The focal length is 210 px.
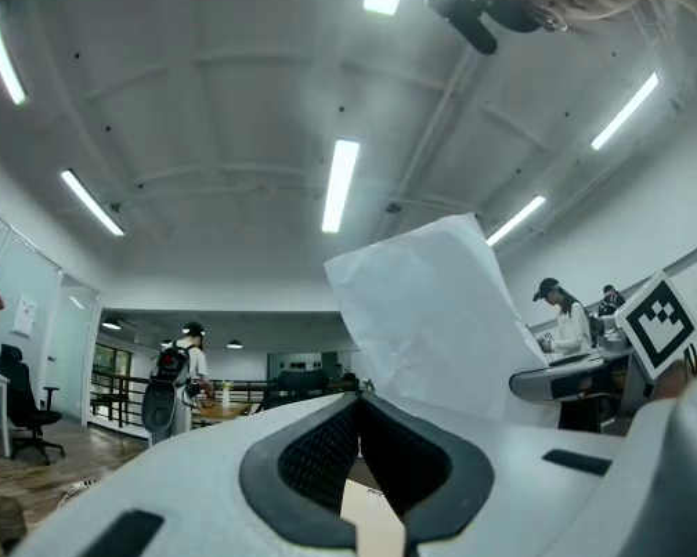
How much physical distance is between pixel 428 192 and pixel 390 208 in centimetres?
113.2

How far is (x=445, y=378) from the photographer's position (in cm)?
21.3

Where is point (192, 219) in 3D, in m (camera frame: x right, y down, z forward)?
(-2.774, -1.087, 3.205)

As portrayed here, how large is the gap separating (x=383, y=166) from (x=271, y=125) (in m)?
1.53

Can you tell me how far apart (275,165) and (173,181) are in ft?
5.40

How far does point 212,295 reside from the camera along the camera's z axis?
305.7 centimetres

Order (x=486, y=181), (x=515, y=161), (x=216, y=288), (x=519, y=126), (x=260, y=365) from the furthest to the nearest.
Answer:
(x=260, y=365)
(x=216, y=288)
(x=486, y=181)
(x=515, y=161)
(x=519, y=126)

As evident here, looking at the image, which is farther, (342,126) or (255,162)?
(255,162)

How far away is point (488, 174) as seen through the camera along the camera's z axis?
8.524 ft

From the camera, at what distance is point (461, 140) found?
86.06 inches

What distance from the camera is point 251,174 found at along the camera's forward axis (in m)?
2.67

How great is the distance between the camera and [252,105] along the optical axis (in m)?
1.85

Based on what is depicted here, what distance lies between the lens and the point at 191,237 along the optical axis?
134.97 inches

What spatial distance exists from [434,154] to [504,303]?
2917mm

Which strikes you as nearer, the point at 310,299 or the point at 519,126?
the point at 519,126

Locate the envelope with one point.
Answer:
[378,543]

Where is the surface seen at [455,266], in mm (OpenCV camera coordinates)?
(127, -16, 232)

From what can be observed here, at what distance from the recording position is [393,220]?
3384mm
